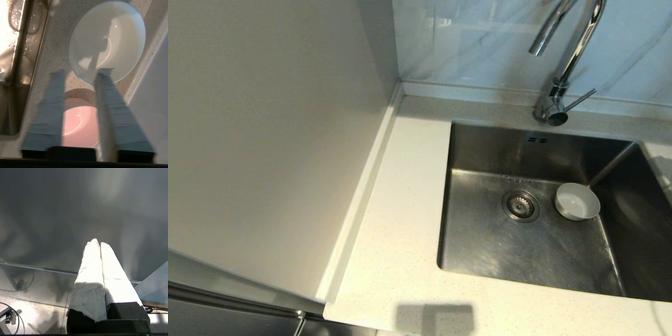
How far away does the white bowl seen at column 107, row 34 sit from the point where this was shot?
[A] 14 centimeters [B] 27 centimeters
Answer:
B
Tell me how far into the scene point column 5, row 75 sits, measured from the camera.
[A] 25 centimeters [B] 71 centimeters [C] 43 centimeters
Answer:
C
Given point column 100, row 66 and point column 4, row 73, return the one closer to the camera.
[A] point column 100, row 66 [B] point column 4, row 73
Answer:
A
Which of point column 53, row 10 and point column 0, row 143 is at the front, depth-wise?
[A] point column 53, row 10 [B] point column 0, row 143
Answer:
A
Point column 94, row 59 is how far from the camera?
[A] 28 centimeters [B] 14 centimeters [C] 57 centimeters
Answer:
A
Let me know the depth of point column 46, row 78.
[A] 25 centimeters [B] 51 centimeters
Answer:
A
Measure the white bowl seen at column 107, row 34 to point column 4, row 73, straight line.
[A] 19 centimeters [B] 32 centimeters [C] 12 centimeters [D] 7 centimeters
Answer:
B
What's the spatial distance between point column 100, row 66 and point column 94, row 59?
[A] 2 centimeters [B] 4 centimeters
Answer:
A
